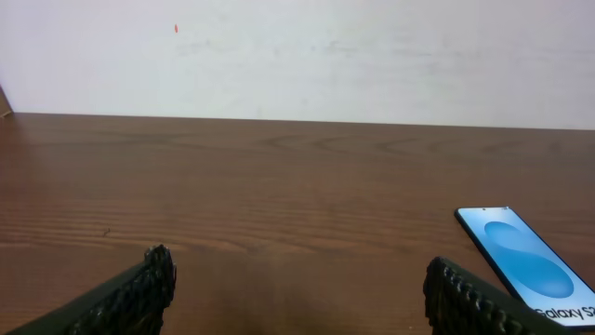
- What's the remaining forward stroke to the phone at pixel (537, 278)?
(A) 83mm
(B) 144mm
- (B)
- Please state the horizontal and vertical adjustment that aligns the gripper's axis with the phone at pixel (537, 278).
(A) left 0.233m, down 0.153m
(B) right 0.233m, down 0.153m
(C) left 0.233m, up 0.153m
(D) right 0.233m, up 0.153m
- (B)
